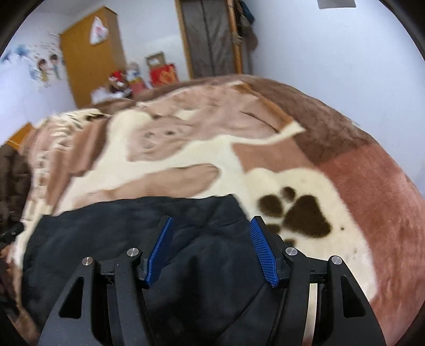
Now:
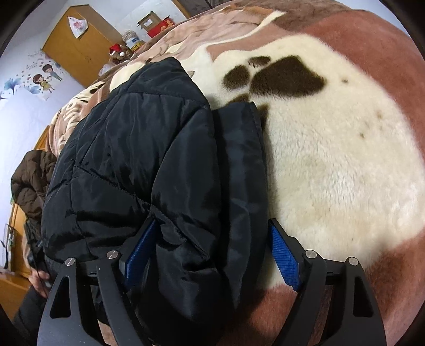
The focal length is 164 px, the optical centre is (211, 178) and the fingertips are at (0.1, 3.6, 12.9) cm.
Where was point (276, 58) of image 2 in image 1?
[300, 194]
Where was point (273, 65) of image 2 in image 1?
[298, 202]
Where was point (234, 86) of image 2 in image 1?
[269, 214]
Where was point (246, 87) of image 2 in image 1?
[279, 220]
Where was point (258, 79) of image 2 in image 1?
[289, 218]
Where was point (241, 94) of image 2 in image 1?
[274, 224]
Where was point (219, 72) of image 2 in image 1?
[254, 191]
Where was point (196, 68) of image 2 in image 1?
[223, 167]
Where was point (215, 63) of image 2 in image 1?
[247, 177]
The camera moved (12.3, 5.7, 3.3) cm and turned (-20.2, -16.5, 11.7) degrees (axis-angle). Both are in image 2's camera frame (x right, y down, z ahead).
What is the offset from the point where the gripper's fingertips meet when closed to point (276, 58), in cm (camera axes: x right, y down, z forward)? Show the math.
Same point in image 1: (300, 194)
Lens distortion: large, but it has little effect on this depth
With the camera's turn undone = (300, 194) rotated by (20.2, 16.5, -11.7) degrees = (378, 101)
Parallax in x = 378 - 276 = 102 px
Pixels from centre = 378 - 211 = 167 px
Depth = (focal length · move right - pixels from centre · move ahead) / parallax = (164 · 12.3 - 167 · 3.3) / 102 = (2017.2 - 551.1) / 102 = 1466.1 / 102 = 14.4 cm
Right of the camera ≈ 7.7 cm
Down from the camera ≈ -14.1 cm
Offset = (right, down, depth) - fingertips = (7.7, -14.1, 14.4) - (0.1, 3.6, 12.9) = (7.6, -17.7, 1.5) cm
Would closing now pinch that exact spot? no
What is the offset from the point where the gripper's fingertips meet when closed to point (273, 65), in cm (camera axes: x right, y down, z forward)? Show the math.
Same point in image 1: (298, 202)
Lens distortion: large, but it has little effect on this depth
With the camera's turn undone = (298, 202) rotated by (20.2, 16.5, -11.7) degrees = (374, 113)
Parallax in x = 374 - 273 = 101 px
Pixels from centre = 374 - 211 = 163 px
Depth = (focal length · move right - pixels from centre · move ahead) / parallax = (164 · 12.3 - 163 · 3.3) / 101 = (2017.2 - 537.9) / 101 = 1479.3 / 101 = 14.6 cm
Right of the camera ≈ 7.2 cm
Down from the camera ≈ -13.0 cm
Offset = (right, down, depth) - fingertips = (7.2, -13.0, 14.6) - (0.1, 3.6, 12.9) = (7.1, -16.6, 1.7) cm
Would closing now pinch that exact spot? no
